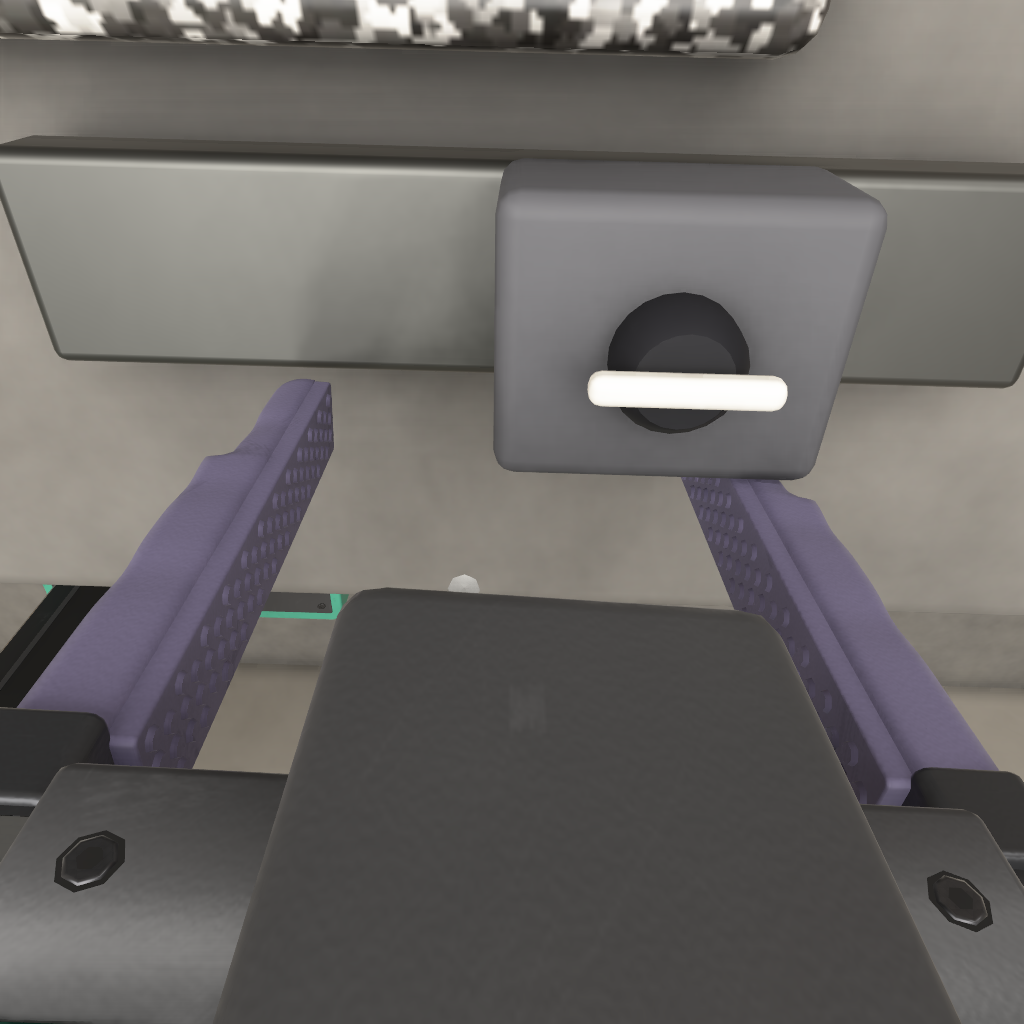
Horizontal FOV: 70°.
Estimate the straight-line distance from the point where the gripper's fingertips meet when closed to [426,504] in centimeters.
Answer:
6.1

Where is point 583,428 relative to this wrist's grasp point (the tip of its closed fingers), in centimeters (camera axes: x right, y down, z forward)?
(1.3, 0.4, -3.8)

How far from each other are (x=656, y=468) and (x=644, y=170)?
0.051m

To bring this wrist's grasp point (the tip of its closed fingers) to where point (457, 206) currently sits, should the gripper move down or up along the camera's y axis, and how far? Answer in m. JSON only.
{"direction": "up", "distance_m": 0.042}

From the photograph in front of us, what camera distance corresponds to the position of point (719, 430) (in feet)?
0.423

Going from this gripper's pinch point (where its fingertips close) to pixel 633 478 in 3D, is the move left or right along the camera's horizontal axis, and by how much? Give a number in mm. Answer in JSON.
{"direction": "right", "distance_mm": 36}

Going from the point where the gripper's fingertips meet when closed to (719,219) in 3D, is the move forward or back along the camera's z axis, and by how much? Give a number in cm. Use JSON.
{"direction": "back", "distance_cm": 5.9}

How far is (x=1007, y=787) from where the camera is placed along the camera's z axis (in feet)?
0.259

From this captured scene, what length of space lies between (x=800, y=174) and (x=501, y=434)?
0.067m

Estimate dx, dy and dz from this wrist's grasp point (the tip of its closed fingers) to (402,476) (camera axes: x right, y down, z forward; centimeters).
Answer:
(-3.2, 0.9, 4.7)

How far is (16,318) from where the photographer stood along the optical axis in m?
0.189

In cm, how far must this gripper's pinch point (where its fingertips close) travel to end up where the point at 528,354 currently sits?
4.7

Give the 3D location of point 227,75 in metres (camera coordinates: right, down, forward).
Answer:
(-0.061, -0.094, 0.157)

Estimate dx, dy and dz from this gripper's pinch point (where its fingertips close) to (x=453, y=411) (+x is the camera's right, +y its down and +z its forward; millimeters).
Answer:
(-16, -9, 34)

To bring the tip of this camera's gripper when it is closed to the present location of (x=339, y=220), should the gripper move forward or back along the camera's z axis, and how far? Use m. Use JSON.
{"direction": "back", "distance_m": 0.020}

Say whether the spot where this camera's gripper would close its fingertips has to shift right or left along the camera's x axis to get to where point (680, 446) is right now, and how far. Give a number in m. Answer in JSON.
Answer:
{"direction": "right", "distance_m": 0.030}

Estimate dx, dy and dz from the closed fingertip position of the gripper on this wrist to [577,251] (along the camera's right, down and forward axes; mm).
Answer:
(10, -21, -56)

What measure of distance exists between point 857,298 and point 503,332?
0.056 metres

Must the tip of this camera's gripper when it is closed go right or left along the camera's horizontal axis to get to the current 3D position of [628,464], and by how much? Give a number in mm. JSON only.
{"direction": "right", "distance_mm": 21}

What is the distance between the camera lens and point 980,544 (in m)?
0.224
